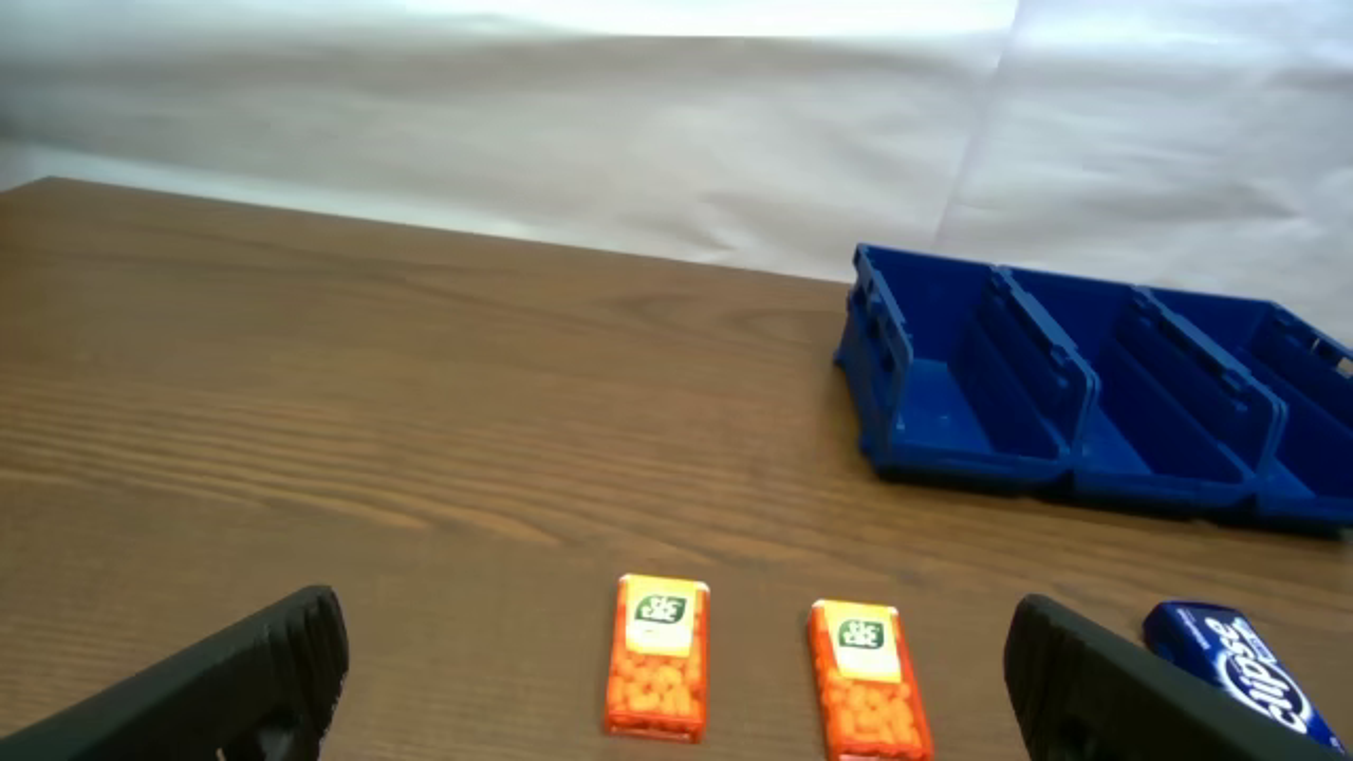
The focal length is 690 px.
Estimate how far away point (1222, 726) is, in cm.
6.1
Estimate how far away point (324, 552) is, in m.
0.300
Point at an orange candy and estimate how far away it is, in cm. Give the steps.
Location: (660, 645)
Endpoints: (612, 653), (705, 662)
Size in the image = √((705 − 612)² + (662 − 653)²) = 93 px
Actual size ≈ 3.6 cm
Distance = focal length × actual size ÷ size in the image = 690 × 3.6 ÷ 93 = 26.7 cm
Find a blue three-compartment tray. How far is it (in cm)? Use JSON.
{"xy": [1206, 421], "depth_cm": 38.5}
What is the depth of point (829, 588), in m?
0.315
